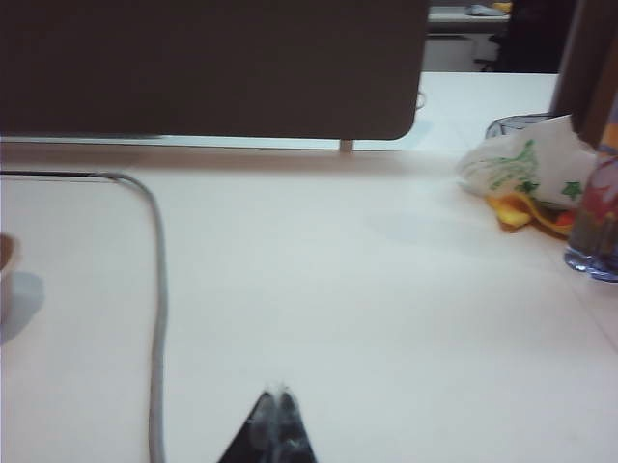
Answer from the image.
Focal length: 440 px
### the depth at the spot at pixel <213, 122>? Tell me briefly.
Somewhere near 67.6 cm.

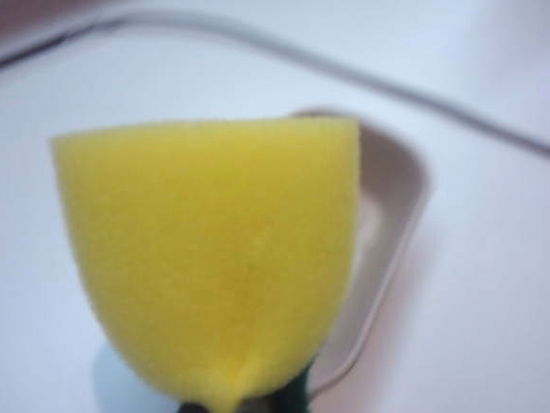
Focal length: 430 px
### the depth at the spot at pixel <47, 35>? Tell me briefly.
Somewhere near 40.1 cm.

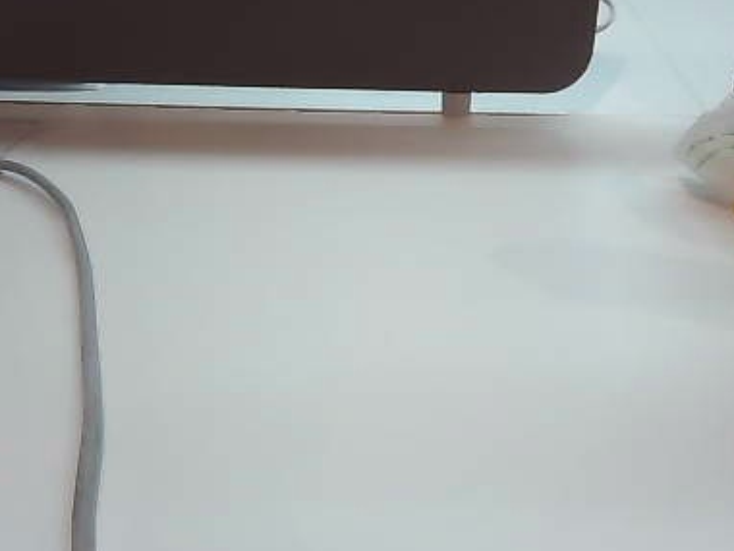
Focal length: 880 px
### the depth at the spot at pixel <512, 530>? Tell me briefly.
Somewhere near 31.3 cm.

